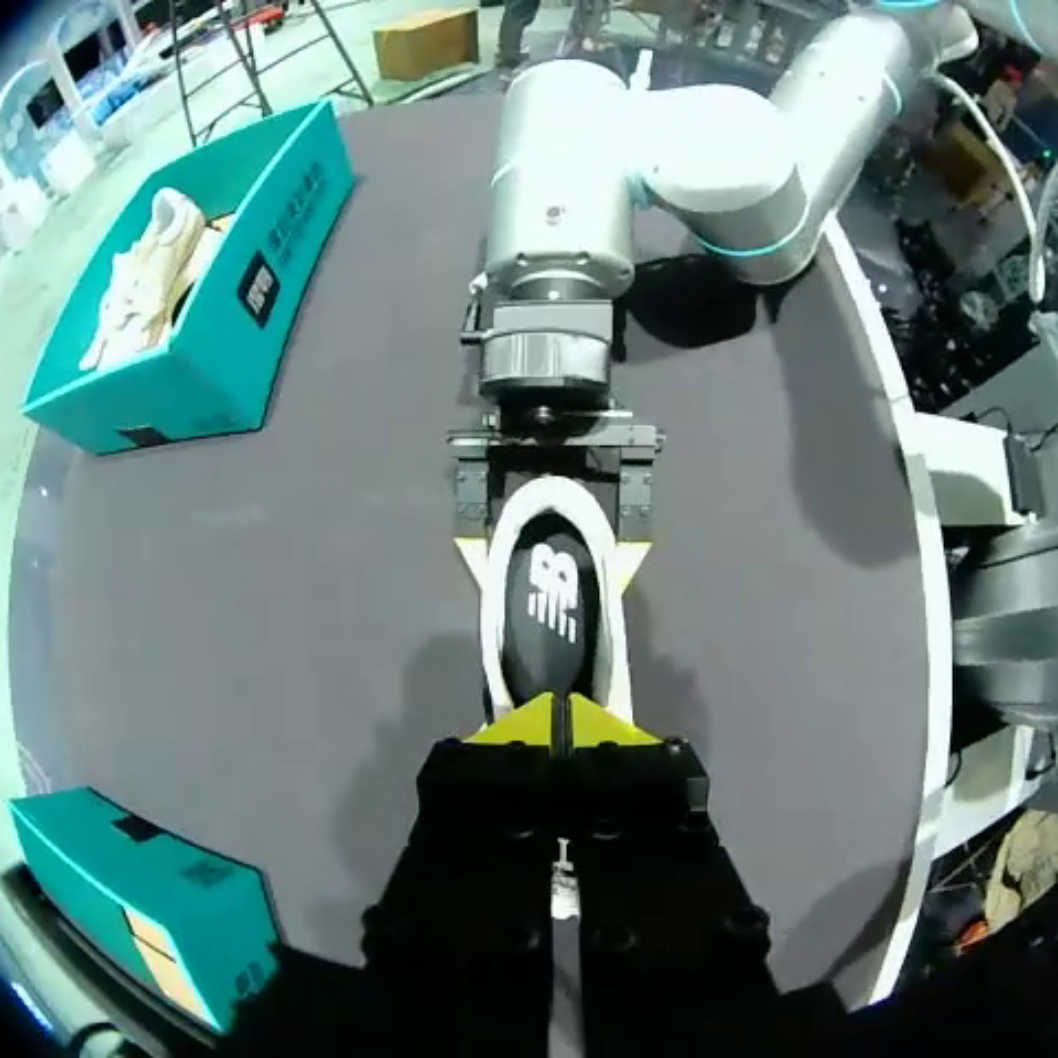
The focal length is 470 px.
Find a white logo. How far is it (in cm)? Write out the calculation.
Pixel: (552, 600)
Opposite edges: (551, 630), (556, 553)
Size in pixels = sqrt((556 - 551)^2 + (630 - 553)^2) = 77 px
Real size ≈ 4.8 cm
Distance = focal length * real size / size in pixels = 470 * 4.8 / 77 = 29.3 cm
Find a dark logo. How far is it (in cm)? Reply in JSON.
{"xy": [258, 287], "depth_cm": 29.4}
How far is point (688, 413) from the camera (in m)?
0.374
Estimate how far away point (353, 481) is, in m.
0.338
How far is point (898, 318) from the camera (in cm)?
134.5
